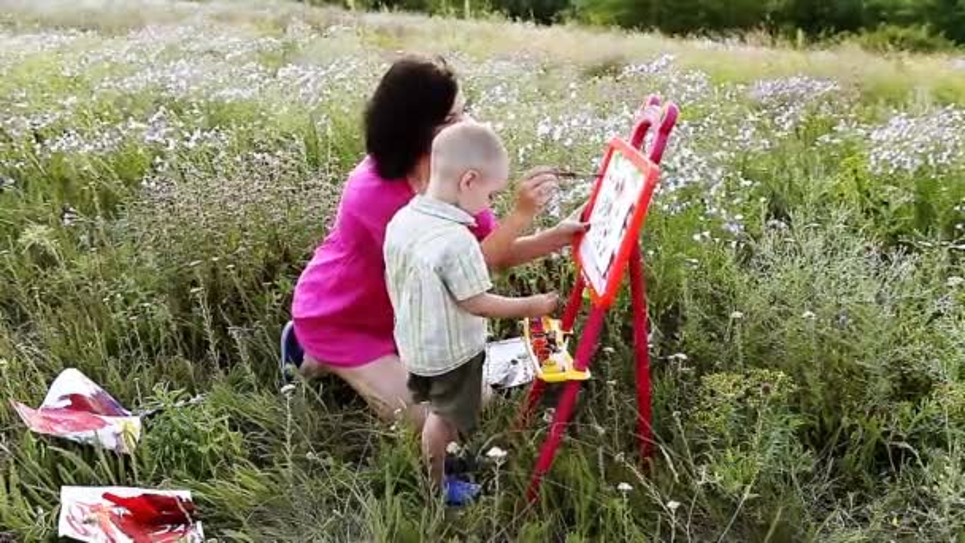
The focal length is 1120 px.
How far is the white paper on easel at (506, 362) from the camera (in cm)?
374.0
